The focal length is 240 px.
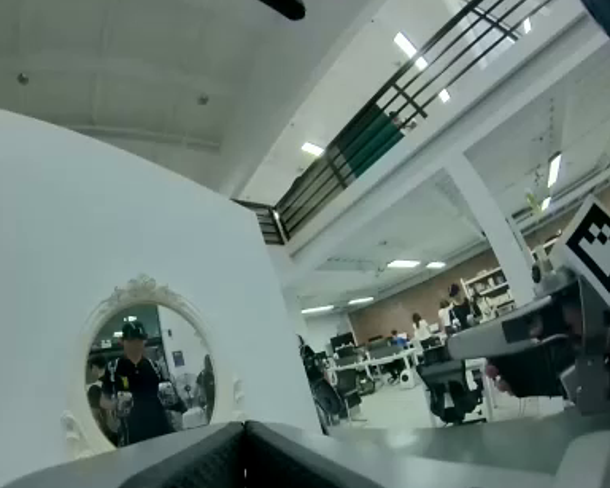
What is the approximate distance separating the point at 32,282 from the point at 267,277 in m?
1.09

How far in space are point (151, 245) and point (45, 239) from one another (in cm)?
44.8

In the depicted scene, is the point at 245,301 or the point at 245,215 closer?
the point at 245,301

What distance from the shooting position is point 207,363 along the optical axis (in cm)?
81.1

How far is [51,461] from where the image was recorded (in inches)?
9.66

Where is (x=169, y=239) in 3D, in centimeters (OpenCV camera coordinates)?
(-61.2, -4.4, 99.4)

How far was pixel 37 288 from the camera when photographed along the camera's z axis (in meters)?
0.49

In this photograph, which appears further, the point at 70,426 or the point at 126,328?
the point at 126,328

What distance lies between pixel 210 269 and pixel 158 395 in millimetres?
605

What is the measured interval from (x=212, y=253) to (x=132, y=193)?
1.663 feet

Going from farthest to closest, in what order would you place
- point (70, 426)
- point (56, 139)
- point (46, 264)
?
1. point (56, 139)
2. point (46, 264)
3. point (70, 426)

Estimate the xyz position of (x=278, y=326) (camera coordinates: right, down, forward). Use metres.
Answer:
(-0.123, 0.413, 1.156)

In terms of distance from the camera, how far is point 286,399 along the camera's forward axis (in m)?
0.94

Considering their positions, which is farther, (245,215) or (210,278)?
(245,215)

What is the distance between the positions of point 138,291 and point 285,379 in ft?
2.49

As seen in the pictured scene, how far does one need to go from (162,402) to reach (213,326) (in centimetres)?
37.1

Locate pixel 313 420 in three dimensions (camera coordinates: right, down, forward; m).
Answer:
(0.084, 0.843, 0.980)

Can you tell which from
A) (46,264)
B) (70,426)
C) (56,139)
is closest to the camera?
(70,426)

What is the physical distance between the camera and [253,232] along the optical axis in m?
1.44

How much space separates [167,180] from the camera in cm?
121.0

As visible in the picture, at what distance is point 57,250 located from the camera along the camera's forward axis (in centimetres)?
61.6

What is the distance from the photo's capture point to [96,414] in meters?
0.44

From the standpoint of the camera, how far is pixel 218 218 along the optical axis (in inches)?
51.31
